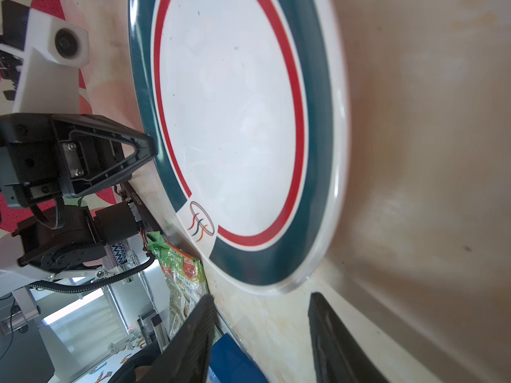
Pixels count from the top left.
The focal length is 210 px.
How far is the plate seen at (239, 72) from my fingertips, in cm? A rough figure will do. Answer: 9 centimetres
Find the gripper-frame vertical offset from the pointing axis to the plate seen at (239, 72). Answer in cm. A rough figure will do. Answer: up: 9 centimetres
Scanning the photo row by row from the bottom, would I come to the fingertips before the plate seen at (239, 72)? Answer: yes
